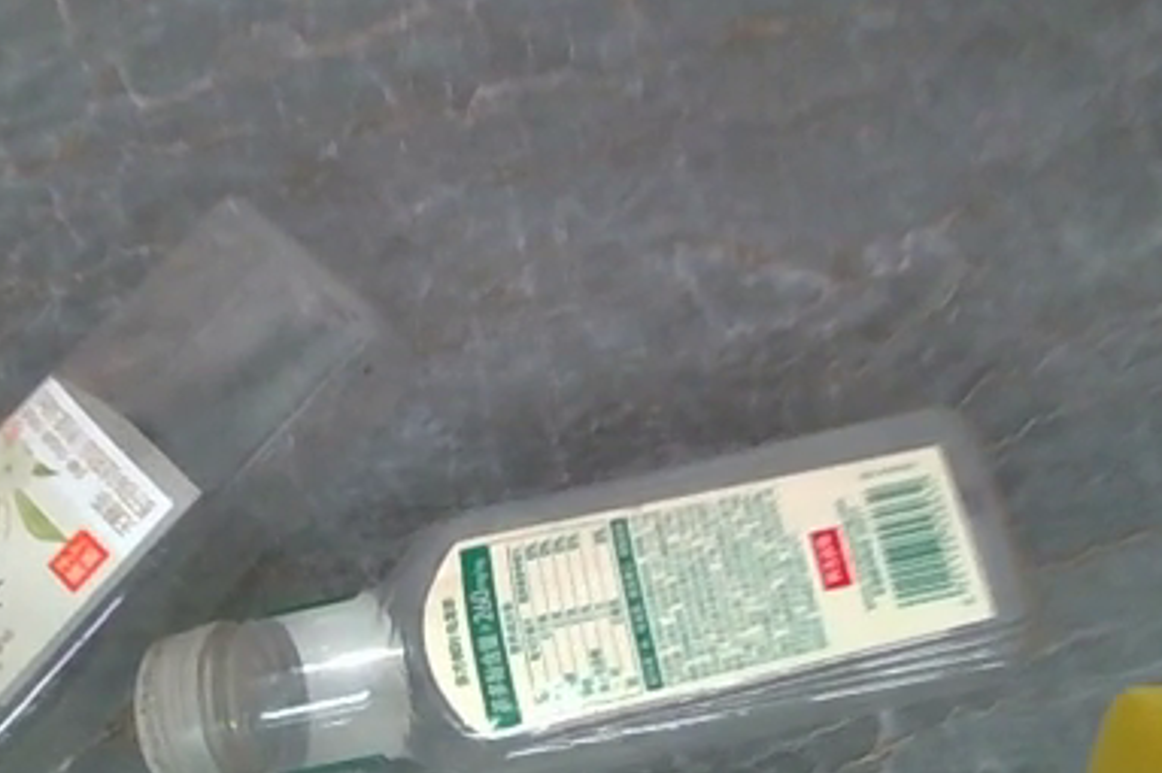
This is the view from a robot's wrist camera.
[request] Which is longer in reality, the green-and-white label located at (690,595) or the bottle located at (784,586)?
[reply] bottle
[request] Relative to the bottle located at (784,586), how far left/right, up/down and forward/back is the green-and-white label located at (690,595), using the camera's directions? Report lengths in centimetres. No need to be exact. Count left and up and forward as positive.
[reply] [+2, +0, +0]
